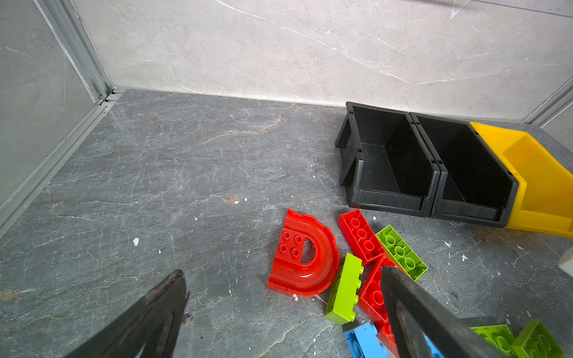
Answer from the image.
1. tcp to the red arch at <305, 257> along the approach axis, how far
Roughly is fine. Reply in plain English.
Along where the gripper points, the separation between its tips and the red arch at <305, 257> is 12 cm.
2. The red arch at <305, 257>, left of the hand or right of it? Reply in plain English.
From the hand's current position, the red arch at <305, 257> is to the right.
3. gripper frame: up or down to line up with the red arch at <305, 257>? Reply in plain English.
For pointing at the red arch at <305, 257>, the required vertical shift in gripper coordinates is down.
